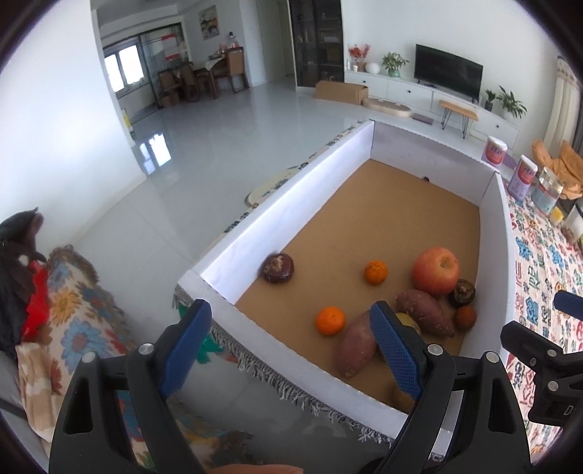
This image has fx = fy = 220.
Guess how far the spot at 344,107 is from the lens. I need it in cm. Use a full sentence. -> The distance between the lens and the spot at 344,107 is 227.2 cm.
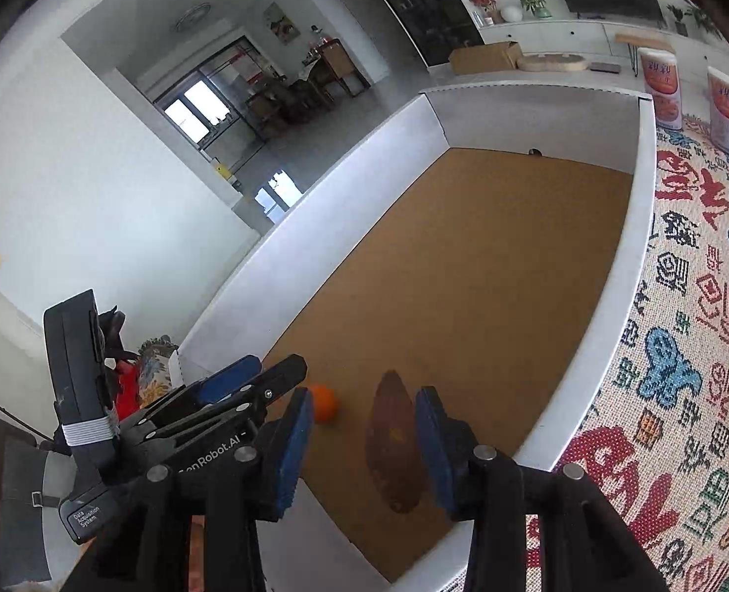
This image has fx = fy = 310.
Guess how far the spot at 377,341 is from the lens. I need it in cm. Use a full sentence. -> The distance between the lens and the spot at 377,341 is 26.0 cm.
